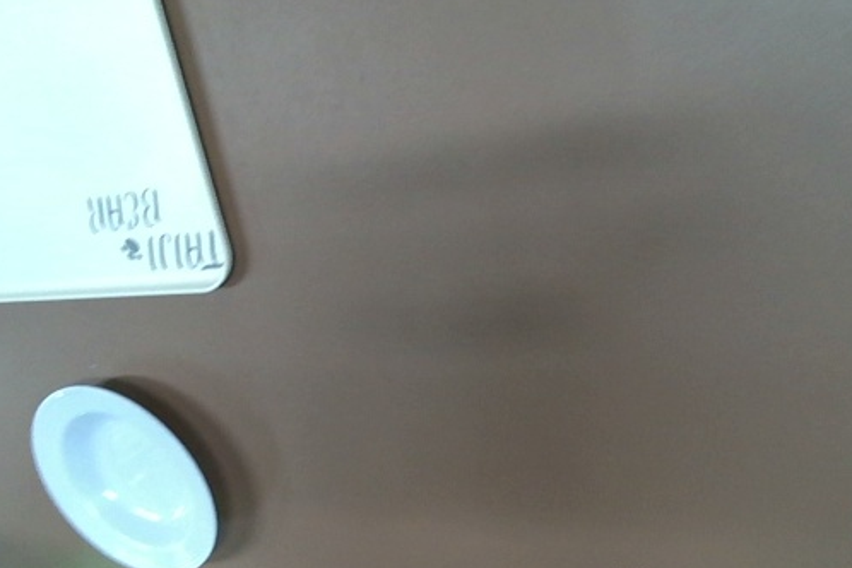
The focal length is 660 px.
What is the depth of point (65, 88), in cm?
51.3
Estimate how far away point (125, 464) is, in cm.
67.3
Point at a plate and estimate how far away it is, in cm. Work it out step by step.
Pixel: (122, 478)
Endpoints: (47, 397), (199, 564)
Size in pixels = √((199 - 47)² + (564 - 397)²) = 226 px
Actual size ≈ 21.8 cm
Depth = focal length · actual size / size in pixels = 660 · 21.8 / 226 = 63.7 cm
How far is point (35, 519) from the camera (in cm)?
79.3
